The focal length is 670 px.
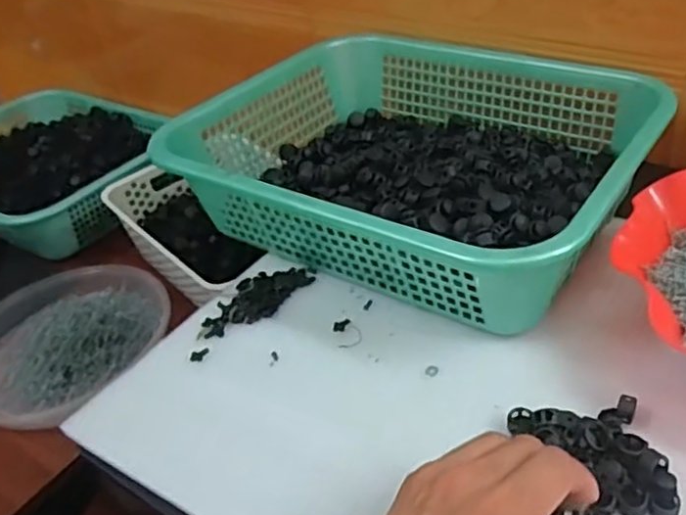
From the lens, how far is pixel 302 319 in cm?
54.2

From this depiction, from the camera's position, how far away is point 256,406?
19.17 inches

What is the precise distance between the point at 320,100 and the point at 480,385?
1.315 ft

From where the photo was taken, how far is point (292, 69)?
71.5 cm

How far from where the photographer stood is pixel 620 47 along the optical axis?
1.975ft

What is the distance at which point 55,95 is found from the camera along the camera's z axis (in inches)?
50.18

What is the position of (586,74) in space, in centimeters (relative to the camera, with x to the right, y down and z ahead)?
(22.6, -16.9, 58.6)

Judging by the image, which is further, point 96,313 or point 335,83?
point 96,313

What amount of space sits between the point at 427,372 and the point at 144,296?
1.848 feet

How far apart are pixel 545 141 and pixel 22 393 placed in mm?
649

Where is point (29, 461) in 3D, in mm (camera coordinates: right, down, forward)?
(-303, 201, 751)

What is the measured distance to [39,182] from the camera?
3.787 ft

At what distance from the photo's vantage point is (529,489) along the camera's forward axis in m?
0.299

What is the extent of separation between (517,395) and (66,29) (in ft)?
4.029

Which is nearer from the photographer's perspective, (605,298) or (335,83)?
(605,298)

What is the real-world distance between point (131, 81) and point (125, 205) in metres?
0.365

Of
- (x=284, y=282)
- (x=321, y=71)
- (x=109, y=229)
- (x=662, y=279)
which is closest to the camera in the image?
(x=662, y=279)

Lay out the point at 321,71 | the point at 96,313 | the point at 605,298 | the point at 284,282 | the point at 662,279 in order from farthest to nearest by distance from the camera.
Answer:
the point at 96,313
the point at 321,71
the point at 284,282
the point at 605,298
the point at 662,279

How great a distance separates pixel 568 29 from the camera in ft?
2.074

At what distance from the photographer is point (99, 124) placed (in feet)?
3.915

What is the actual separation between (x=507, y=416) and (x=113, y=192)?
713 millimetres

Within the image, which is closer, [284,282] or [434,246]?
[434,246]

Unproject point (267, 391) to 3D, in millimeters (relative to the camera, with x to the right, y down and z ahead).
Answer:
(-49, 93, 495)
